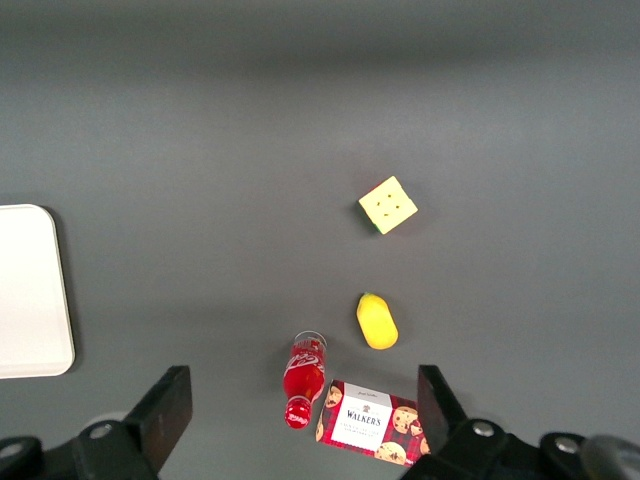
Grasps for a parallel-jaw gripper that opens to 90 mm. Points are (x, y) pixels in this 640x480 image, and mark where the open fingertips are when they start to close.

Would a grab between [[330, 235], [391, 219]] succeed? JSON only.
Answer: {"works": false, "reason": "finger_hits_object"}

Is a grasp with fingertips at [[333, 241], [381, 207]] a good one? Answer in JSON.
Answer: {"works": false, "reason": "finger_hits_object"}

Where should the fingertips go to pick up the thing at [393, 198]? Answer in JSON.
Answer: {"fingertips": [[362, 221], [407, 188]]}

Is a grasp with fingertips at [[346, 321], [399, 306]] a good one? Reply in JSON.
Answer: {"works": true}

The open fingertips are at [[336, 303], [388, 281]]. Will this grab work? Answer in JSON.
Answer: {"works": false, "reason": "slips"}

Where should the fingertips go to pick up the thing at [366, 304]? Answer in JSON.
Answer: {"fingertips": [[353, 326], [395, 310]]}

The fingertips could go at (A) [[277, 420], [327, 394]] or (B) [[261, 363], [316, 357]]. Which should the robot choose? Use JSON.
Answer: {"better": "A", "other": "misses"}

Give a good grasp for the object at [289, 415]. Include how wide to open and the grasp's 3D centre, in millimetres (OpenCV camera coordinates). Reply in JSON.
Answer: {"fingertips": [[279, 392], [322, 398]], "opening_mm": 50, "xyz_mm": [-28, 180, 445]}

